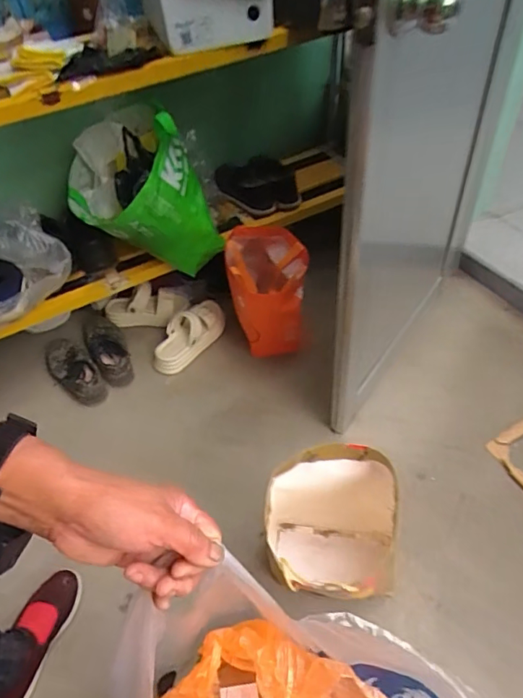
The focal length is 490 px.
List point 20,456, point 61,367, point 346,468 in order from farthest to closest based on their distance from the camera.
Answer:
point 61,367 → point 346,468 → point 20,456

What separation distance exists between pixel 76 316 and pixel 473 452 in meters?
1.099

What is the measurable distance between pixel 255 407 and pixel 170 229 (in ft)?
1.547

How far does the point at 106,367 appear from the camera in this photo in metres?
1.270

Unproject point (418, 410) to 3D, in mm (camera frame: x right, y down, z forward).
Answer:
(367, 144, 1155)

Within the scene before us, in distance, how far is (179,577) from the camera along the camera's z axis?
1.084ft

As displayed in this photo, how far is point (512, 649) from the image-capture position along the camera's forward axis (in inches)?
33.26

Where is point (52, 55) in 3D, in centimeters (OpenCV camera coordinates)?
(-36.6, -51.3, 86.5)

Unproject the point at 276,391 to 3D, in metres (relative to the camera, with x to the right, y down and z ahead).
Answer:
(0.037, 0.106, 1.221)

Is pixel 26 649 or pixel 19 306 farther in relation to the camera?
pixel 19 306

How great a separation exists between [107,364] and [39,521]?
99.1 centimetres

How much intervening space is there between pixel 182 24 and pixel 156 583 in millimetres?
880

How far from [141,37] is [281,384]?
779 millimetres

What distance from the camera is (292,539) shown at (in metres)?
0.997

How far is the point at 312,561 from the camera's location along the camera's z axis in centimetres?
95.9

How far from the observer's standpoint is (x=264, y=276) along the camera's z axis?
4.176 ft

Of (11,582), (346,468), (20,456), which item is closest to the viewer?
(20,456)

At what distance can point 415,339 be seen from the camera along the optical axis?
1.254 m

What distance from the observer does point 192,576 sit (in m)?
0.337

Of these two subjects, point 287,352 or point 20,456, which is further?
point 287,352

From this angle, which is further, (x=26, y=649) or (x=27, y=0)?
(x=27, y=0)

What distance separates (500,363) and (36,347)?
1231 millimetres

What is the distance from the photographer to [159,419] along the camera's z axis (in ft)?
4.196
